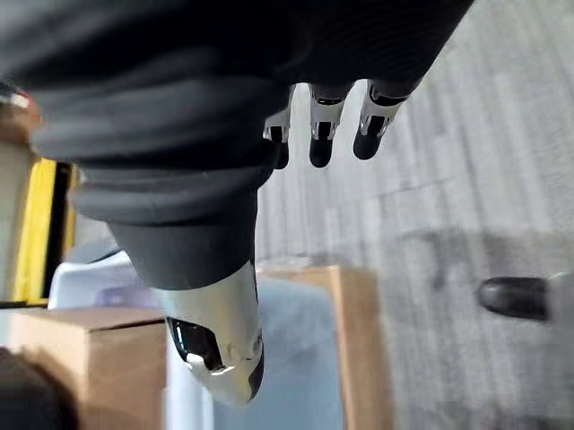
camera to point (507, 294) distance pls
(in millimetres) 476
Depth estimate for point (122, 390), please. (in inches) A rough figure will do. 7
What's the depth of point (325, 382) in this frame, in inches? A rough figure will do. 16
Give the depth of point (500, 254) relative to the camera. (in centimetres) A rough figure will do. 50
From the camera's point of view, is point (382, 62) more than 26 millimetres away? yep
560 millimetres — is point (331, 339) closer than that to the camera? yep
